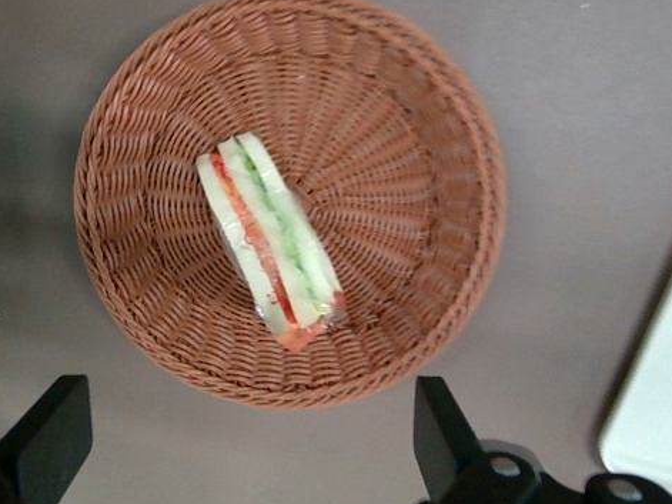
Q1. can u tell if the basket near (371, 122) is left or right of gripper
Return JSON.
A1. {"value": "right"}

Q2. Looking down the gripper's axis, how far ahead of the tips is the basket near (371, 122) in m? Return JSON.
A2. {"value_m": 0.251}

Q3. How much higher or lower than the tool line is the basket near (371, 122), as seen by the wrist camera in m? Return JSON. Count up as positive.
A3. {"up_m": 0.073}

